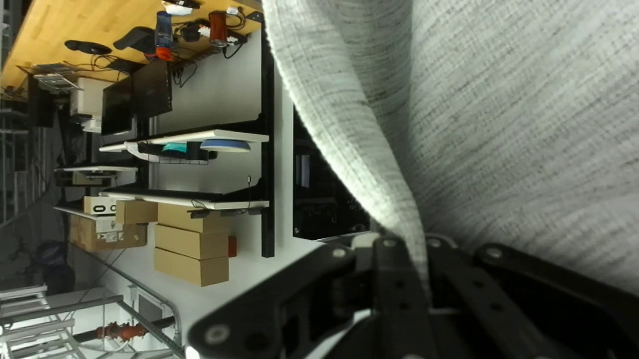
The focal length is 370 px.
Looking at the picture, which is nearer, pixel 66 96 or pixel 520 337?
pixel 520 337

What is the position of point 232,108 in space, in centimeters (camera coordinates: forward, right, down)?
(218.7, -52.8, -43.2)

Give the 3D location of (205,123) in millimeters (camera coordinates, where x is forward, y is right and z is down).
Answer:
(2413, -760, -377)

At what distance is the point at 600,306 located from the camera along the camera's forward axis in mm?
96

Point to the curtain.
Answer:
(519, 114)

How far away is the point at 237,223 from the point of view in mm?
2133

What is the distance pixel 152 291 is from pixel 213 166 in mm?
1433

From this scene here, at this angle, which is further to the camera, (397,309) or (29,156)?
(29,156)

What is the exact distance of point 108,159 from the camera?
3257 mm

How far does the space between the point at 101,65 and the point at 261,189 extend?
174.6cm

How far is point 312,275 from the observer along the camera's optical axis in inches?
4.24

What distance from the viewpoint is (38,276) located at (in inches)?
148.58

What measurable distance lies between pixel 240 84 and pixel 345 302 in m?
2.142

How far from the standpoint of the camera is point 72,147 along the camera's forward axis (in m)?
3.930

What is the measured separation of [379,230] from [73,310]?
323.3 cm

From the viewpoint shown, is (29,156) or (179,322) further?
(29,156)

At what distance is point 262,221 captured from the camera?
1.833 meters

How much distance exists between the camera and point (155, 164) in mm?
2963
